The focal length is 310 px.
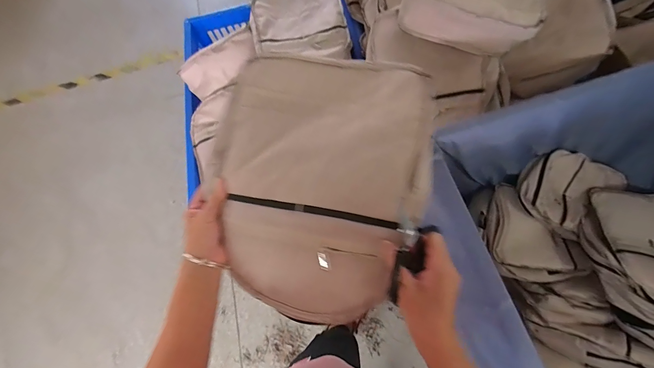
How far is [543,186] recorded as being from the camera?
973 mm

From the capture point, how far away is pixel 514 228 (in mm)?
1012

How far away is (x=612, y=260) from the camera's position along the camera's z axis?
87.4 centimetres

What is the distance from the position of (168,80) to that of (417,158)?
1.707m

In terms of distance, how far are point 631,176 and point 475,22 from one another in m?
0.837

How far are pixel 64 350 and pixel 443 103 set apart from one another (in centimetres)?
174.7

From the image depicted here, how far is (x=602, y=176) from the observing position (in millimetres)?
1044

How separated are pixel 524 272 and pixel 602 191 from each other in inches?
15.19

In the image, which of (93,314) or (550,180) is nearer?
(550,180)

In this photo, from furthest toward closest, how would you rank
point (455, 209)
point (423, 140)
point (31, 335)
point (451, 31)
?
point (31, 335) > point (451, 31) > point (455, 209) > point (423, 140)

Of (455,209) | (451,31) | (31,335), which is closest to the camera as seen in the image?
(455,209)

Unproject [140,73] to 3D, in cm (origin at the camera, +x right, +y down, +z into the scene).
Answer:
(-102.5, -61.0, 173.3)

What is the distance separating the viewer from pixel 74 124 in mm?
1611

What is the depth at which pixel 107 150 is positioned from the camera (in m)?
1.547

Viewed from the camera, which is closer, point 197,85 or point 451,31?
point 451,31

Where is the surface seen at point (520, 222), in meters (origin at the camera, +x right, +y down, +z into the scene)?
(0.620, 0.124, 1.006)

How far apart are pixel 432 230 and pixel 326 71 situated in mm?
268

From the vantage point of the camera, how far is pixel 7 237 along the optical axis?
138.9 centimetres

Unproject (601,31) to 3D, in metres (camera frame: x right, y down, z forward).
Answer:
(0.649, -0.361, 0.743)

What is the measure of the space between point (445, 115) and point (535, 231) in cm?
52.6

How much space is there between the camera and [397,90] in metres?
0.419

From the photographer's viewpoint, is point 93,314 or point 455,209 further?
point 93,314

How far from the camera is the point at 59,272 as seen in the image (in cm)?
136.2
